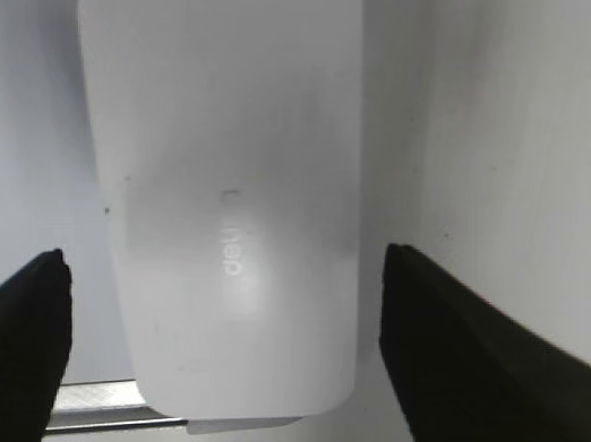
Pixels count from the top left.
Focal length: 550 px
Along the gripper's pointing direction, the eraser lies ahead of the fingertips by 2 centimeters.
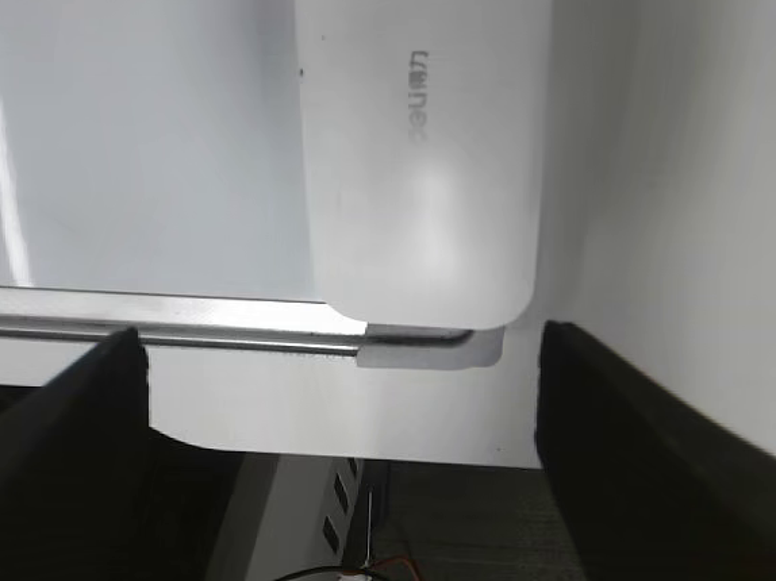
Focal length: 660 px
Along the gripper's pointing direction, the eraser at (425, 120) lies ahead of the fingertips by 7 centimeters.
